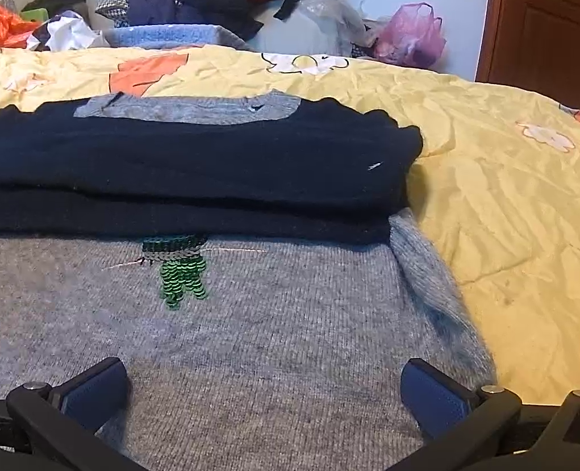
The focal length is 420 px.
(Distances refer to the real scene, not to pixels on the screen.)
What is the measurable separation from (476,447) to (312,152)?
7.75 inches

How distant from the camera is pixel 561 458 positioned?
5.4 centimetres

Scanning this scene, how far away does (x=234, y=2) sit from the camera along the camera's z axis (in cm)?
136.7

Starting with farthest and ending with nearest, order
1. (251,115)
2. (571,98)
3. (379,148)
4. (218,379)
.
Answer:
(571,98)
(251,115)
(379,148)
(218,379)

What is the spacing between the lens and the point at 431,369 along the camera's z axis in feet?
0.386

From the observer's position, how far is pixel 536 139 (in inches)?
13.71

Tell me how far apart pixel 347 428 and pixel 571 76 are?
2348 mm

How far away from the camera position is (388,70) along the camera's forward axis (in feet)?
1.575

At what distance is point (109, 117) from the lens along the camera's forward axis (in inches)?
13.09

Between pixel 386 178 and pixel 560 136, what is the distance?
0.958ft

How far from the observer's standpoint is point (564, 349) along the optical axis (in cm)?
15.1

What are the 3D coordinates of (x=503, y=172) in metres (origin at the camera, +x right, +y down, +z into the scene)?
(0.157, -0.048, 0.282)

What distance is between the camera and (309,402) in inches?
5.13

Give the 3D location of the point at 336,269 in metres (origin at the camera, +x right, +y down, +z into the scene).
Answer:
(0.021, 0.015, 0.186)

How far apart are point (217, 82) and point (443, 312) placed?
1.133 ft

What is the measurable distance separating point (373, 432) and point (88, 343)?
4.27 inches

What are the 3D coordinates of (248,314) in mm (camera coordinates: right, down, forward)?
(-16, 31, 162)

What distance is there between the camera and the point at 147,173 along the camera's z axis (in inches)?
9.08

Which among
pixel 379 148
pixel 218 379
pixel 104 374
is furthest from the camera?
pixel 379 148

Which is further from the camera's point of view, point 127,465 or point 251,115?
point 251,115

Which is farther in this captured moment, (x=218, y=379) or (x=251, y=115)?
(x=251, y=115)

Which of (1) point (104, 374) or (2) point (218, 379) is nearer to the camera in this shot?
(1) point (104, 374)

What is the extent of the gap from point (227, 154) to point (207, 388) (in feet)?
0.497
